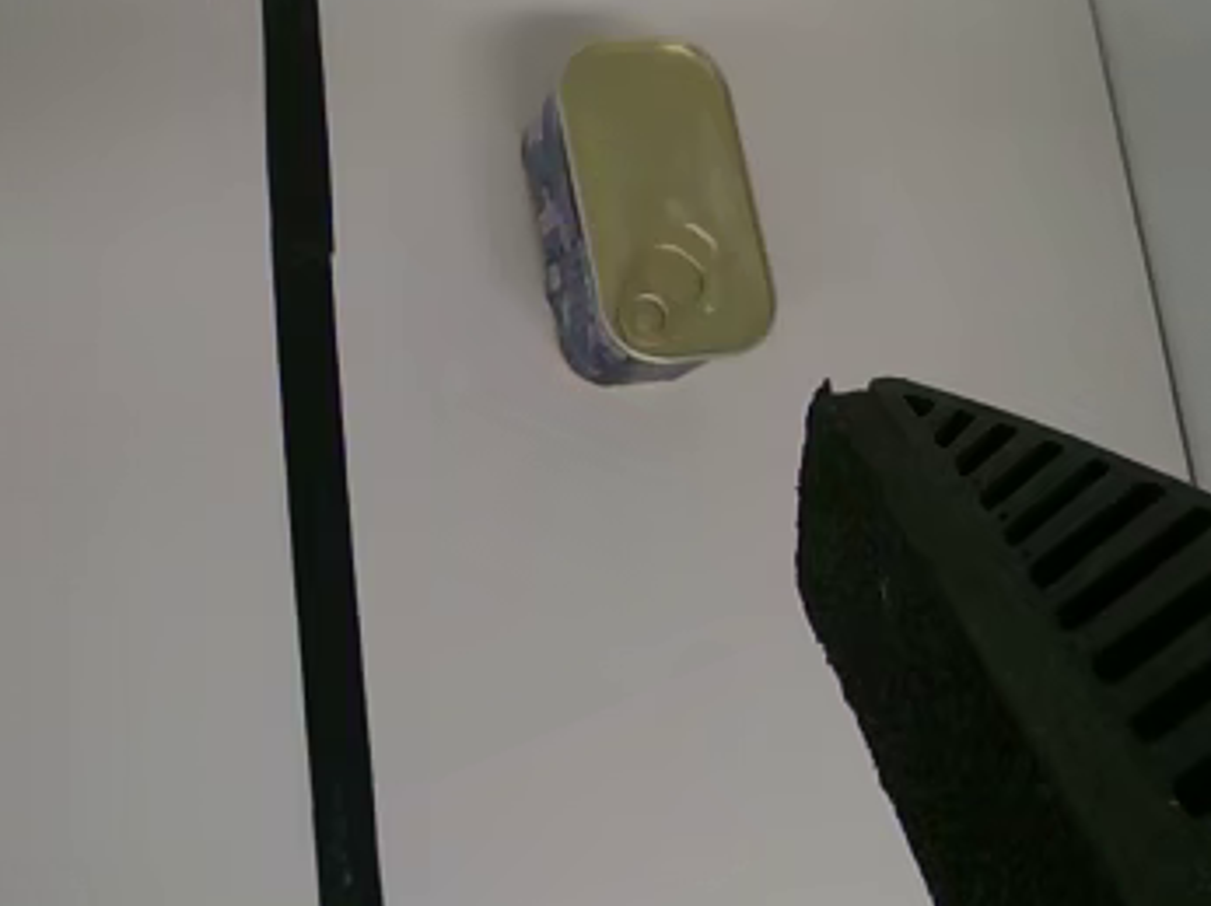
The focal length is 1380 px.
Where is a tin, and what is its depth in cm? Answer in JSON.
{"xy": [663, 201], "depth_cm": 40.8}
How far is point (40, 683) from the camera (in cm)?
37.8
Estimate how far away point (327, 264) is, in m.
0.429
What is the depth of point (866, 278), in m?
0.472
